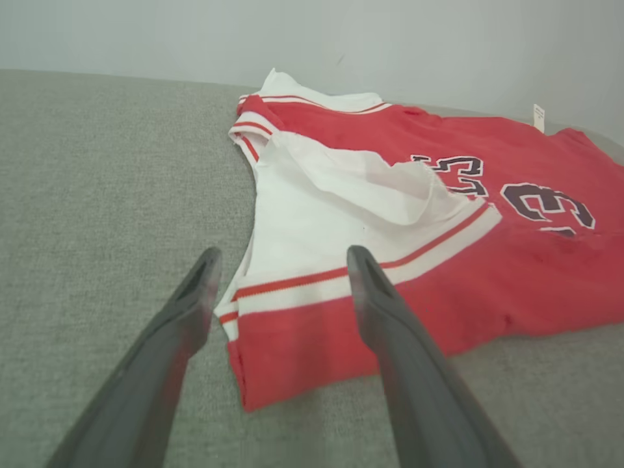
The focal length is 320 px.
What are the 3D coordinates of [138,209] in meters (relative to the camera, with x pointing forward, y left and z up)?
(0.162, 0.094, 0.014)

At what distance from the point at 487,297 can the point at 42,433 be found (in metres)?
0.199

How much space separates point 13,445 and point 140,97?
260 mm

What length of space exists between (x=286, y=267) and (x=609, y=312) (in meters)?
0.197

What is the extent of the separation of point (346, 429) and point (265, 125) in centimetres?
19.2

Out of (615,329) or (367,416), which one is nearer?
(367,416)

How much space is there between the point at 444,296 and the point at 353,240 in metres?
0.054

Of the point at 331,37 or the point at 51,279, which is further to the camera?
the point at 331,37

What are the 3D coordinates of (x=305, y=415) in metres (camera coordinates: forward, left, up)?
(0.120, 0.003, -0.071)

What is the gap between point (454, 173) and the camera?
0.268 metres

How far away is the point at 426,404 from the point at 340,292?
91mm

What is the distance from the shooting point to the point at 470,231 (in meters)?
0.187

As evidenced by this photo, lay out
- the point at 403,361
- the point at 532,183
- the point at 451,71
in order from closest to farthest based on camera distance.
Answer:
the point at 403,361, the point at 532,183, the point at 451,71

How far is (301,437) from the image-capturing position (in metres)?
0.114

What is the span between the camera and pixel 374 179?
20.9cm

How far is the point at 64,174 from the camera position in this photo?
0.548 ft

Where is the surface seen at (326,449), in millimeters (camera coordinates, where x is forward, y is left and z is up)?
(115, -6, -81)

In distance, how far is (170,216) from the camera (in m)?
0.164

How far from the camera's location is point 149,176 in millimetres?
183

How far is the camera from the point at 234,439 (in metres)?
0.108

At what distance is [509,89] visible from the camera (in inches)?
25.40

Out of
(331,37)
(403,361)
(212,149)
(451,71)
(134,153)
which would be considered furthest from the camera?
(451,71)
